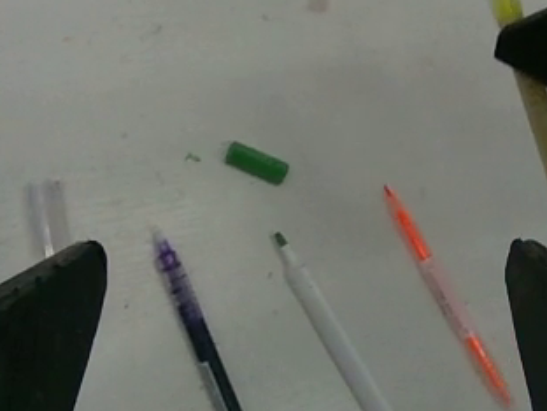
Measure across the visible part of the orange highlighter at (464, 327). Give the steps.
Physical size ~ 13.4 cm
Endpoints: (384, 195), (511, 405)
Apparent size = sqrt((511 - 384)**2 + (405 - 195)**2) = 245 px
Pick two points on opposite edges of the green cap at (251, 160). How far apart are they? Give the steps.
Physical size ~ 3.1 cm
Endpoints: (226, 150), (285, 175)
Apparent size = sqrt((285 - 226)**2 + (175 - 150)**2) = 64 px
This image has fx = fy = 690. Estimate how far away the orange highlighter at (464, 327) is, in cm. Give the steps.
Depth = focal length * physical size / apparent size = 690 * 13.4 / 245 = 37.7 cm
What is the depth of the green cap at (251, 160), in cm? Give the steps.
Depth = focal length * physical size / apparent size = 690 * 3.1 / 64 = 33.4 cm
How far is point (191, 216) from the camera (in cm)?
32.9
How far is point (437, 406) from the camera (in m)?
0.36
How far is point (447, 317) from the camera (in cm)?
37.1
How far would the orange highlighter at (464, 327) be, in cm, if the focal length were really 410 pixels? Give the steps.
Depth = focal length * physical size / apparent size = 410 * 13.4 / 245 = 22.4 cm
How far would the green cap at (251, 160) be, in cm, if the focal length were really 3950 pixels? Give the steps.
Depth = focal length * physical size / apparent size = 3950 * 3.1 / 64 = 191.3 cm
